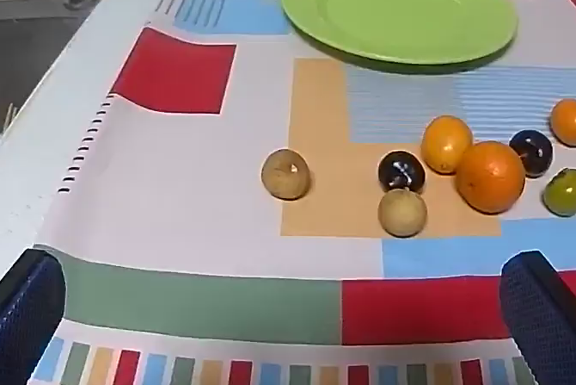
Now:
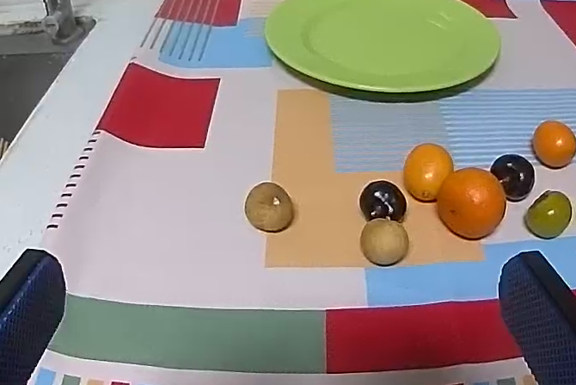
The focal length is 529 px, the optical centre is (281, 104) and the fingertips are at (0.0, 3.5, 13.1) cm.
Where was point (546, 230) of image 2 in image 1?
[563, 208]
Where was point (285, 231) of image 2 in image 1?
[302, 199]
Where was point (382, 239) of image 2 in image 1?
[400, 210]
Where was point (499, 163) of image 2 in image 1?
[518, 138]
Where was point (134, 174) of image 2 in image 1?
[147, 139]
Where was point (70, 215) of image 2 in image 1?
[82, 179]
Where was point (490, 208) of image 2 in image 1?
[509, 182]
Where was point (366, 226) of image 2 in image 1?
[384, 196]
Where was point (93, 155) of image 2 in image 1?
[106, 119]
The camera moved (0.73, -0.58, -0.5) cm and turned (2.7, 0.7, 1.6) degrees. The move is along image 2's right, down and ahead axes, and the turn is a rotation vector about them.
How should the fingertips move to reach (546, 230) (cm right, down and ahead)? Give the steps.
In image 1: (563, 208)
Lens distortion: too large to triangulate
Estimated depth ≈ 27.9 cm
Right of the camera ≈ 15.7 cm
Down from the camera ≈ 7.5 cm
Offset = (right, down, depth) - fingertips = (15.7, 7.5, 27.9) - (0.0, 3.5, 13.1) = (15.7, 4.0, 14.8) cm
Between the fingers? no
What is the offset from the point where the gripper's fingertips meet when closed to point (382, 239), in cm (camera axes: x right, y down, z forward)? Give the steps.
In image 1: (400, 210)
Lens distortion: small
Without the rotation = (400, 210) rotated by (-2.7, -0.7, -1.6) degrees = (398, 233)
Shift in x = 398 - 382 = 16 px
Pixels from centre = 398 - 281 = 117 px
Depth = (focal length × move right - pixels from centre × move ahead) / shift = (529 × 0.73 - 117 × (-0.5)) / 16 = (386.17 - (-58.5)) / 16 = 444.67 / 16 = 27.8 cm
Right of the camera ≈ 5.5 cm
Down from the camera ≈ 7.4 cm
Offset = (right, down, depth) - fingertips = (5.5, 7.4, 27.8) - (0.0, 3.5, 13.1) = (5.5, 3.9, 14.7) cm
Between the fingers? no
